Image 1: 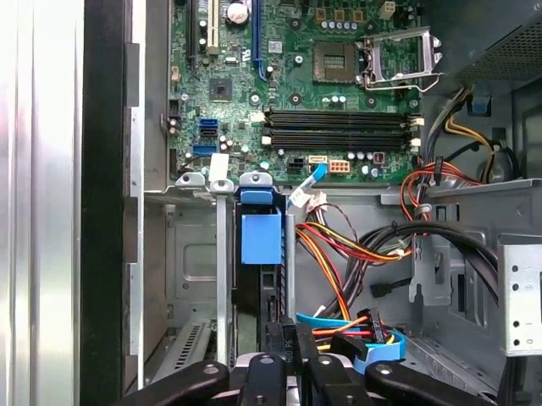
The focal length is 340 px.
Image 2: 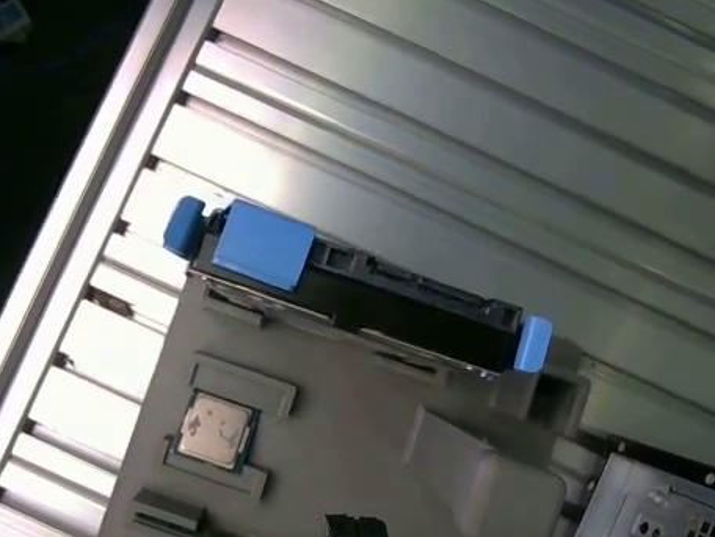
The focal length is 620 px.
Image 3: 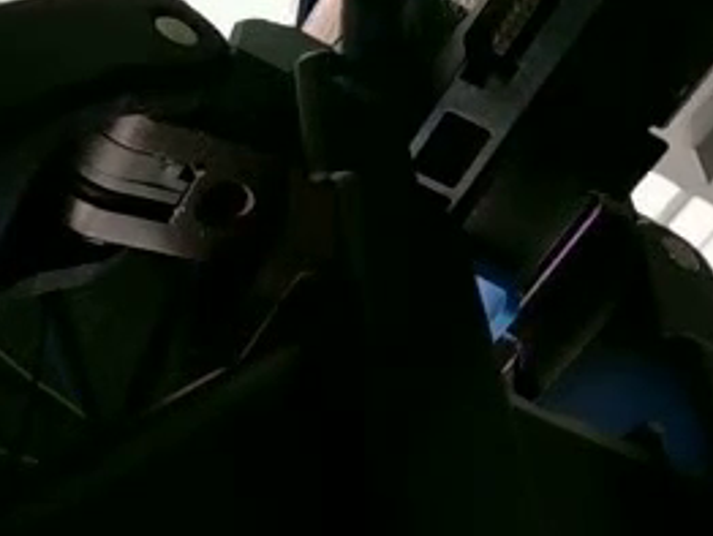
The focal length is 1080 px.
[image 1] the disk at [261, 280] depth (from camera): 0.18 m
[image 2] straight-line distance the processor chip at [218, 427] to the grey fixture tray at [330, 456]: 0.06 m
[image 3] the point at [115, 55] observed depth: 0.10 m
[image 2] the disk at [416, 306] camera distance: 0.19 m
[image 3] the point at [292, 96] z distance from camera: 0.12 m
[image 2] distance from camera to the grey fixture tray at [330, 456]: 0.33 m
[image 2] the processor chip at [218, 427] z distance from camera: 0.31 m
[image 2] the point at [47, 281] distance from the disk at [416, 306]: 0.23 m
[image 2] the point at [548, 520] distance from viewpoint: 0.20 m
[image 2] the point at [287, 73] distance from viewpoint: 0.35 m
